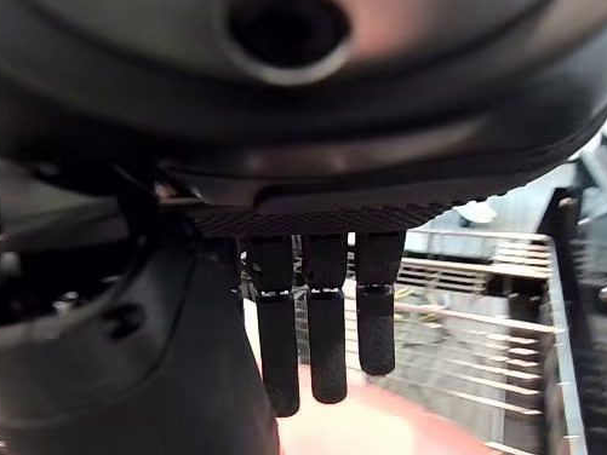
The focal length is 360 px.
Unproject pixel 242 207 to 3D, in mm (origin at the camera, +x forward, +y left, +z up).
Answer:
(70, 12, 4)

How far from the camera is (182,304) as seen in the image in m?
0.060

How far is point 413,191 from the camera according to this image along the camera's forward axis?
0.225 feet

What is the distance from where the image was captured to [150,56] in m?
0.045

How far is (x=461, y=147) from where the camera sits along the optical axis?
58 mm

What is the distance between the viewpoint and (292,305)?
13.9 centimetres

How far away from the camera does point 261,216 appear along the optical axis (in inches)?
3.07

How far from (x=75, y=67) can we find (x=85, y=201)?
1.8 cm

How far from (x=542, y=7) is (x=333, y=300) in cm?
11.4

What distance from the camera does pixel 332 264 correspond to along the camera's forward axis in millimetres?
136

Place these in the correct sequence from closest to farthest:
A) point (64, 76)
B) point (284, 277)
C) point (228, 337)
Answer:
point (64, 76), point (228, 337), point (284, 277)

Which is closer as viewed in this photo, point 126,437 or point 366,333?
point 126,437

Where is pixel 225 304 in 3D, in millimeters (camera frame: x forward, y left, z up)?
(70, 15, -15)

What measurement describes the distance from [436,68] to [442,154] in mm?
14

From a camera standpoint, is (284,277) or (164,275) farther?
(284,277)

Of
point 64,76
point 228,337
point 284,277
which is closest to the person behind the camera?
point 64,76

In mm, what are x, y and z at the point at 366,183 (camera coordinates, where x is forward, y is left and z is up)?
(65, -11, 8)

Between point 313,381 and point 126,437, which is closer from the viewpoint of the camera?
point 126,437

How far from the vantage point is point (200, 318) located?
0.063 metres

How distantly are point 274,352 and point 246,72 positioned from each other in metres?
0.113

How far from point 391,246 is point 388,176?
7.5 cm

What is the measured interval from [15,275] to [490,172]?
7.6cm

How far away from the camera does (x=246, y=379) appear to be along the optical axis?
0.244 feet
